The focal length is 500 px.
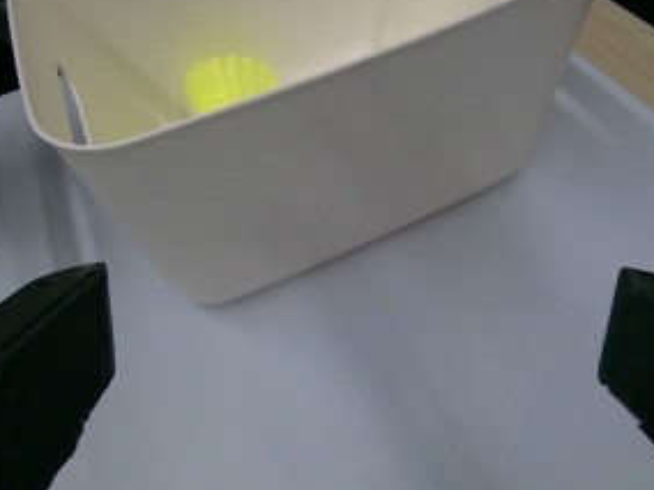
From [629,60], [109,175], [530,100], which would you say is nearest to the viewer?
[109,175]

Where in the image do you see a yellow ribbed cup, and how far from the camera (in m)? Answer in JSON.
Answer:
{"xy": [229, 81], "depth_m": 0.329}

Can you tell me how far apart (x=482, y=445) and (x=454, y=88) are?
169mm

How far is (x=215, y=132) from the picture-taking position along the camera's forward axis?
0.588 feet

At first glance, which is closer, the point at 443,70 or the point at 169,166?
the point at 169,166

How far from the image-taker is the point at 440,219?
32.0 cm

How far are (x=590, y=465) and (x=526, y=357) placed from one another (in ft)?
0.184

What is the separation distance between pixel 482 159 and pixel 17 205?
1.056ft

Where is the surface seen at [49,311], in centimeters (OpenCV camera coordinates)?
(-3.9, 0.9, 6.9)

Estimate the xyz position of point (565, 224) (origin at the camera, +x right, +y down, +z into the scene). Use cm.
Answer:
(14.5, -1.3, 31.1)

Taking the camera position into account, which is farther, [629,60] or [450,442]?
[629,60]

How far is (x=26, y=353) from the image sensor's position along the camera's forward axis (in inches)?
2.48

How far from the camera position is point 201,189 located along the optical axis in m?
0.203

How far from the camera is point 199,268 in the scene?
25.2cm

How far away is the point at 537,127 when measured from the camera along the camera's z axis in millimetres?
288

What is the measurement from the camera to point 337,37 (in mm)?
391

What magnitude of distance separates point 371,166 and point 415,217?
0.074 metres

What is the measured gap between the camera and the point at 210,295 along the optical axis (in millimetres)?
281
